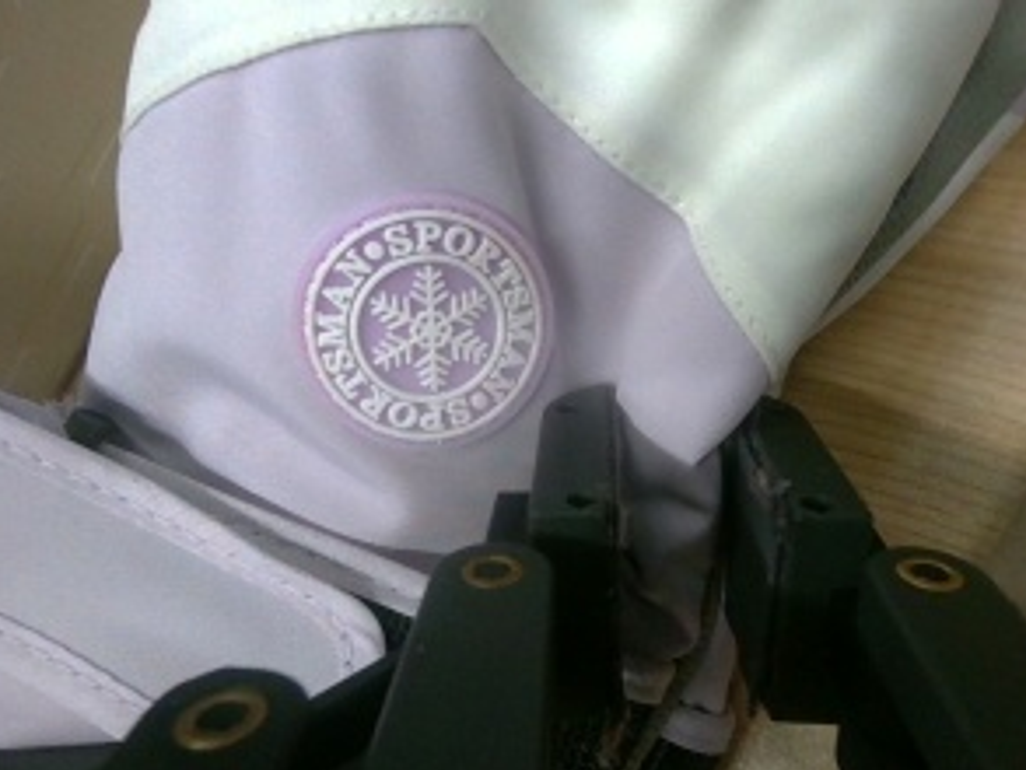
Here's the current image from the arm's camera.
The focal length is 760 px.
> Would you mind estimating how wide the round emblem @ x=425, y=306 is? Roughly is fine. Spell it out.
Twenty-eight millimetres
